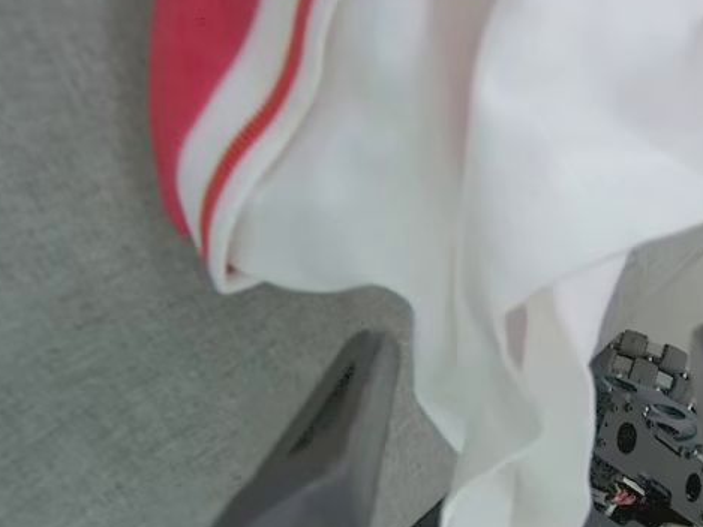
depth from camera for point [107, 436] 14.8 cm
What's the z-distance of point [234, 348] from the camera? 16.0 cm
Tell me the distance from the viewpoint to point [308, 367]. 16.9 cm
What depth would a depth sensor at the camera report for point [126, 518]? 14.9 cm
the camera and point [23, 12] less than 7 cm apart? No
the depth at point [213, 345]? 15.8 cm
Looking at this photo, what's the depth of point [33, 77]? 14.4 cm
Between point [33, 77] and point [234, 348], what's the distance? 6.1 cm
